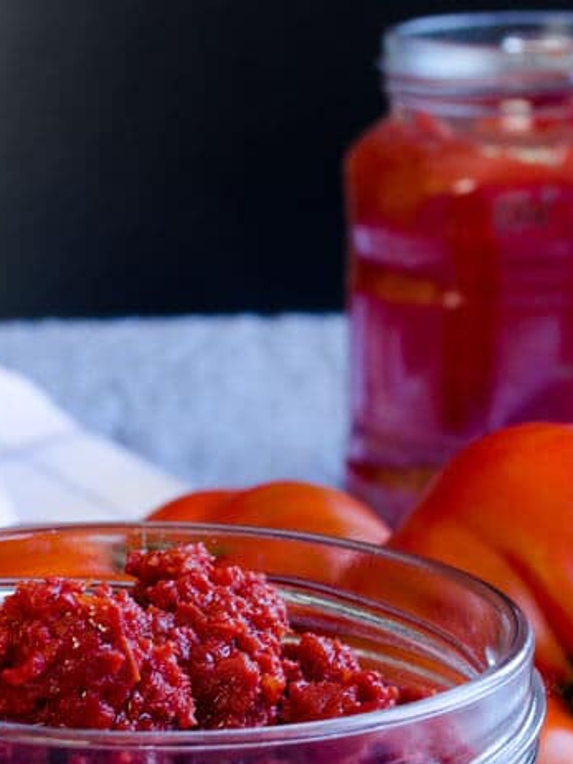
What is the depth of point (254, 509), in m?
0.884
